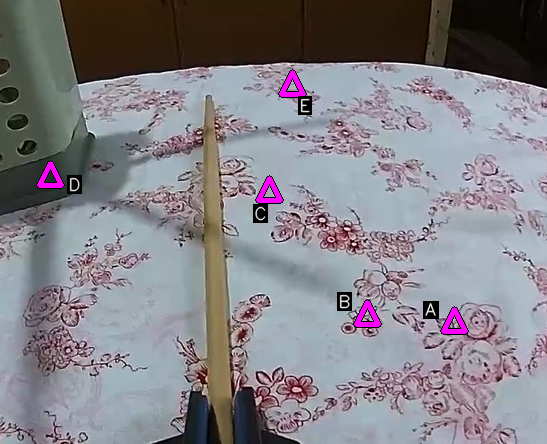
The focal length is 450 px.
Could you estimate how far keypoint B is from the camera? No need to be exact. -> 15 cm
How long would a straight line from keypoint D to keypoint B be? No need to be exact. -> 16 cm
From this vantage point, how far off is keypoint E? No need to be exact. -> 30 cm
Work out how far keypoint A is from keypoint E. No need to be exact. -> 21 cm
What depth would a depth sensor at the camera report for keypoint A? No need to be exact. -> 15 cm
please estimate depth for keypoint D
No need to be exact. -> 20 cm
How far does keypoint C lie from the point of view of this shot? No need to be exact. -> 21 cm
